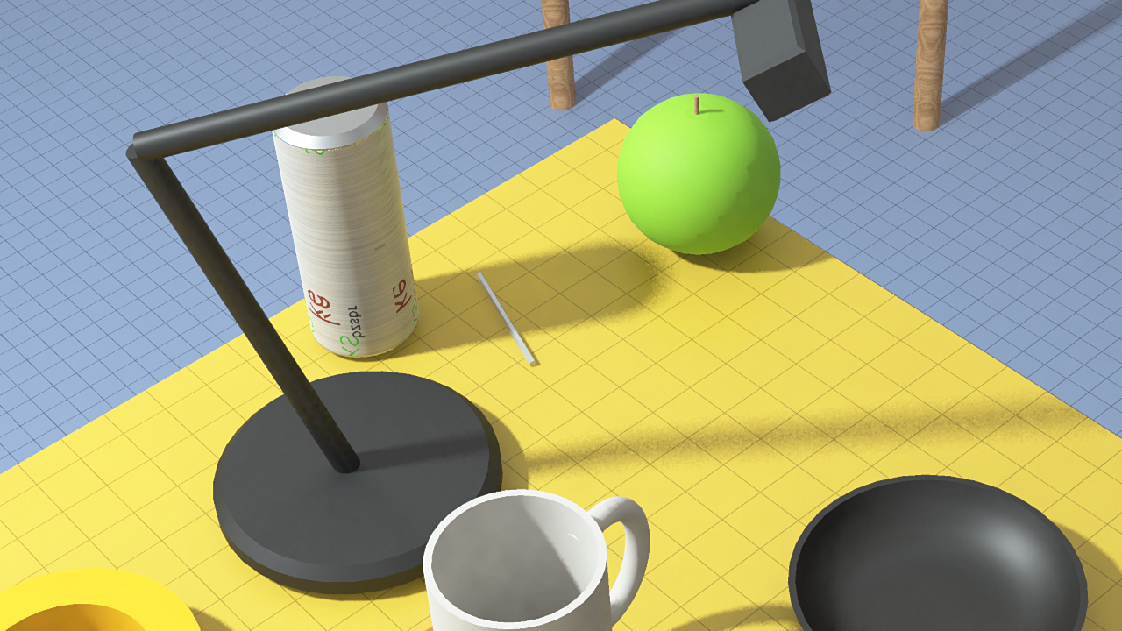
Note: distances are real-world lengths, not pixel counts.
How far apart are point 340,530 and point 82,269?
3.994 feet

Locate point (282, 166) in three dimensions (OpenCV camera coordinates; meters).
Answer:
(-0.125, -0.067, 0.931)

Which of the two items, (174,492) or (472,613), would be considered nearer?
(472,613)

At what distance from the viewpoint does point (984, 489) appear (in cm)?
87.8

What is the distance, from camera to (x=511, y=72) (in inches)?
88.26

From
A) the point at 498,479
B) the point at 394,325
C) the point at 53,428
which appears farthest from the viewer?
the point at 53,428

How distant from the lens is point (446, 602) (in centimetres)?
75.3

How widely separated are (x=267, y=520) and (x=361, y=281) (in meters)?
0.127

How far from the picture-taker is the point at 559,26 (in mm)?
771

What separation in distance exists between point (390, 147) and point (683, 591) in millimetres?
238

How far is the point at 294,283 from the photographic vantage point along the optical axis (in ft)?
6.578

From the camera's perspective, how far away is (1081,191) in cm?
203.1

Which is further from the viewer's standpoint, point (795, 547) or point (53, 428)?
point (53, 428)

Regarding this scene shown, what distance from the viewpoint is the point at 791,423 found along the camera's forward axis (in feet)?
3.108

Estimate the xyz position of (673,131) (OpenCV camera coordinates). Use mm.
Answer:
(54, -88, 996)

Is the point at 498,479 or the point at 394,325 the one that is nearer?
the point at 498,479

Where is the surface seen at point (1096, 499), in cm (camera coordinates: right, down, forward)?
(23.3, 8.0, 90.1)

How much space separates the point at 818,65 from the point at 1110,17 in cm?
160.7

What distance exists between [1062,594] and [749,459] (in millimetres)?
157

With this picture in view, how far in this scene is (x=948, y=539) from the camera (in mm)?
881

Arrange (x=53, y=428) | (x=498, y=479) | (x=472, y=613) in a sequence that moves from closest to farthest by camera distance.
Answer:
(x=472, y=613), (x=498, y=479), (x=53, y=428)

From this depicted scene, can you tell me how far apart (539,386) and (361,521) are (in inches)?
4.87

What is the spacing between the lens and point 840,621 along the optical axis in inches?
33.56
